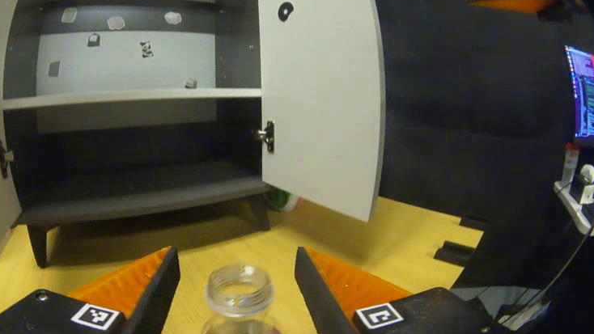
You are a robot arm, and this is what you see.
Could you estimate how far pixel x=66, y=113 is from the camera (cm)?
Its depth is about 40.5 centimetres.
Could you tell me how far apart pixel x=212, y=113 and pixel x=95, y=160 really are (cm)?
They're about 34.5 centimetres apart.
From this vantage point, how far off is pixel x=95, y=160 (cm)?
Around 48.3 centimetres.
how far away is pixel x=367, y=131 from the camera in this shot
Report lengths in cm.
Looks like 30.2 centimetres.
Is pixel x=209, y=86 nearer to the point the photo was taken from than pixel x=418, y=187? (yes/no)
Yes.
